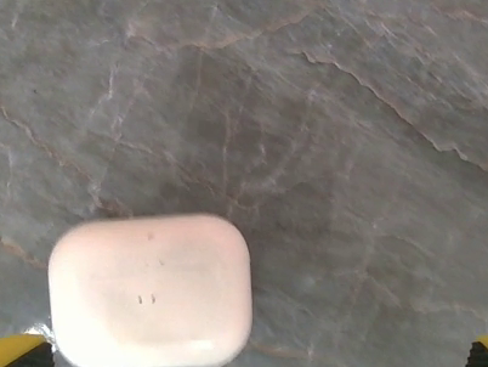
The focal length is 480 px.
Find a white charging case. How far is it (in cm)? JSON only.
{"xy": [151, 294], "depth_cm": 13.2}
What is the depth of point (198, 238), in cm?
13.6
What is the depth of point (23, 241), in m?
0.157
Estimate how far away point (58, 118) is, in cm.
15.9
